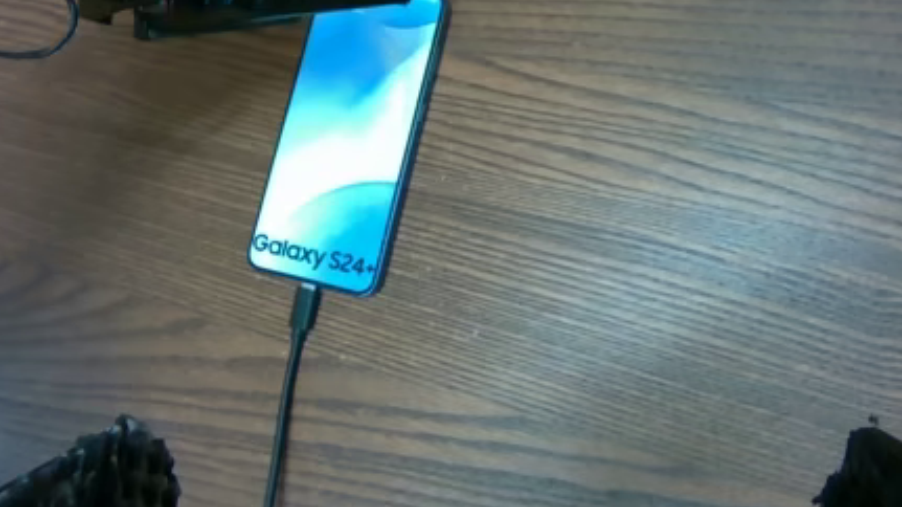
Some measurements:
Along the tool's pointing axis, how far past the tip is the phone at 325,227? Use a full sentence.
In the gripper's forward direction, the gap from the tips to the phone at 325,227 measures 23.1 centimeters.
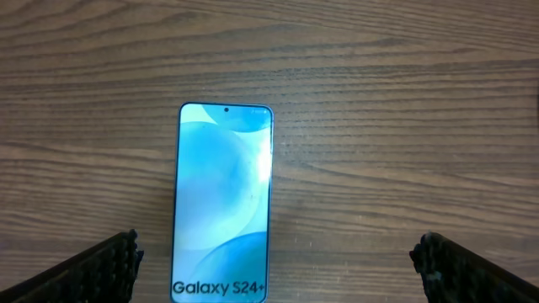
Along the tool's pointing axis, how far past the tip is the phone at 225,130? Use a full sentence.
In the gripper's forward direction, the gap from the tips to the phone at 225,130 measures 13.1 centimeters.
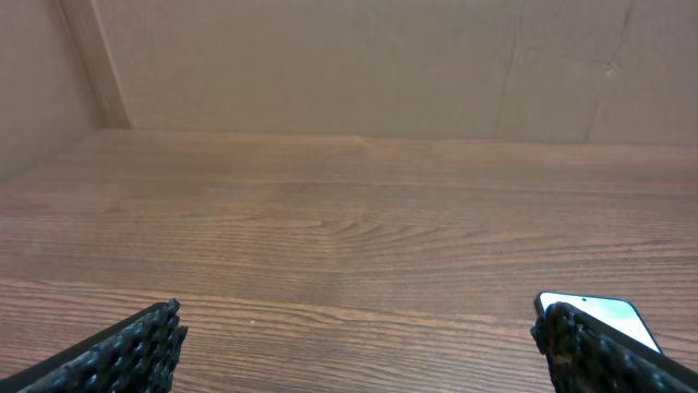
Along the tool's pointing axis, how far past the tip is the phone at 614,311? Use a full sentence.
In the gripper's forward direction, the gap from the tips to the phone at 614,311 measures 14.5 centimeters.
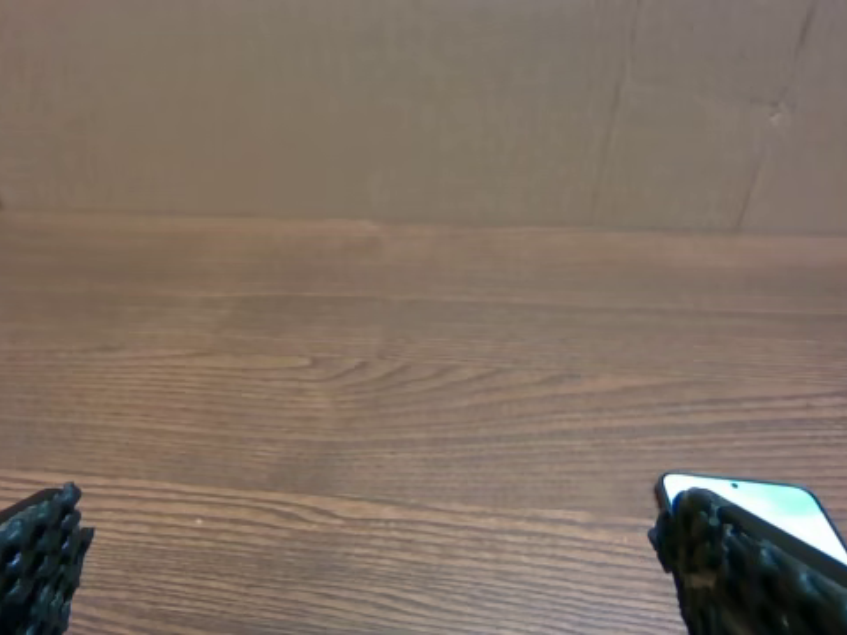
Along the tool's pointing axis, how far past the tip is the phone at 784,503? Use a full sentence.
In the gripper's forward direction, the gap from the tips to the phone at 784,503 measures 14.5 centimeters.
